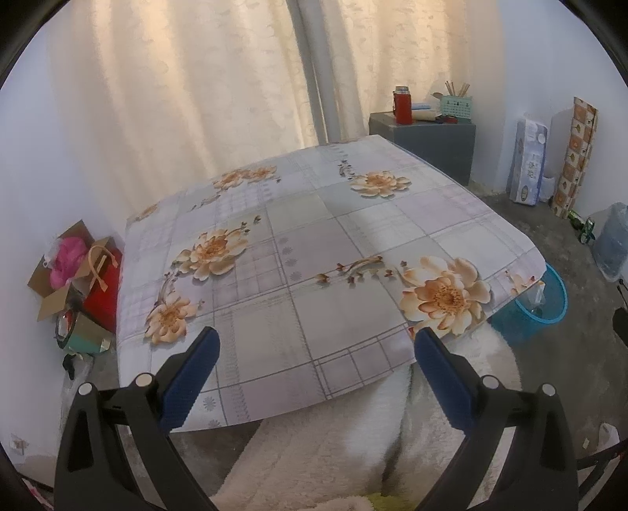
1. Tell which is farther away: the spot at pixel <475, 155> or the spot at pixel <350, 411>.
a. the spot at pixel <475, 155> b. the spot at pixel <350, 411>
a. the spot at pixel <475, 155>
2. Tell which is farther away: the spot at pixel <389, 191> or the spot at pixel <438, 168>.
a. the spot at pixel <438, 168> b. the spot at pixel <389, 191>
a. the spot at pixel <438, 168>
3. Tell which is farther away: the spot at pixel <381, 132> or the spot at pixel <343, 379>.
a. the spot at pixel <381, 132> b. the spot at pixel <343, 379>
a. the spot at pixel <381, 132>
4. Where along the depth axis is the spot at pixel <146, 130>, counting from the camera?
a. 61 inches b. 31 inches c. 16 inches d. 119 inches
b. 31 inches
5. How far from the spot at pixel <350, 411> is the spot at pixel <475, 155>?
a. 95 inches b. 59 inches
b. 59 inches
